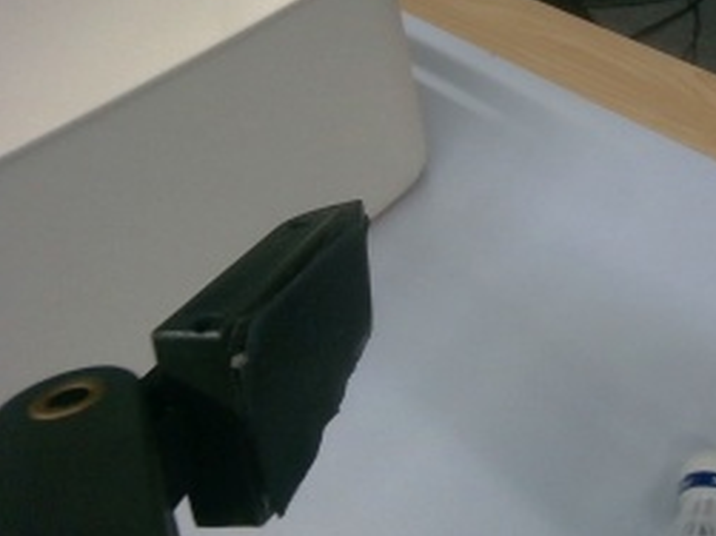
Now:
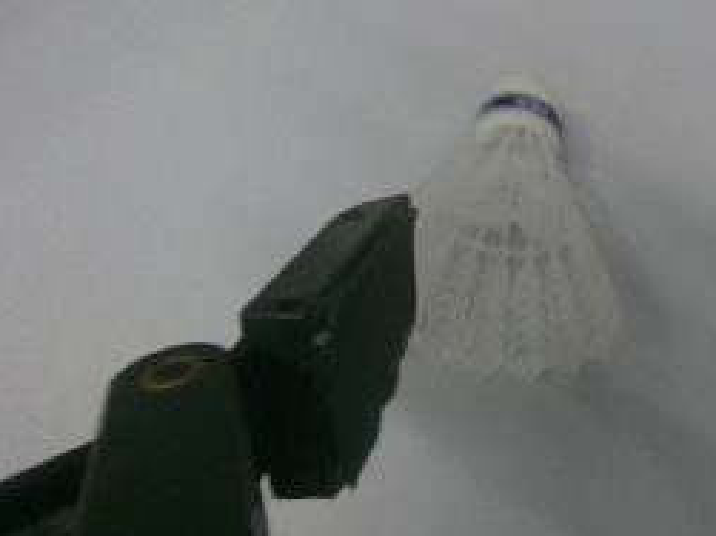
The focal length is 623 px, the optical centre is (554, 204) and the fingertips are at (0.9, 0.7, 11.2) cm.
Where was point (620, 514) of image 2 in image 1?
out of view
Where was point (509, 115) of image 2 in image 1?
[711, 491]
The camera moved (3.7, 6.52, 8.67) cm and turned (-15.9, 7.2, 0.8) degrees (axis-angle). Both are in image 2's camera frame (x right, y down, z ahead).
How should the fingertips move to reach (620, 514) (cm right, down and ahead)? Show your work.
Same point in image 1: out of view, so can't triangulate
Depth by eye ≈ 15.7 cm
Right of the camera = (x - centre x) * depth / focal length = (620 - 554) * 15.7 / 623 = 1.7 cm
Down from the camera = (y - centre y) * depth / focal length = (514 - 204) * 15.7 / 623 = 7.8 cm
Offset = (right, down, depth) - fingertips = (1.7, 7.8, 15.7) - (0.9, 0.7, 11.2) = (0.8, 7.1, 4.5) cm
Between the fingers? no
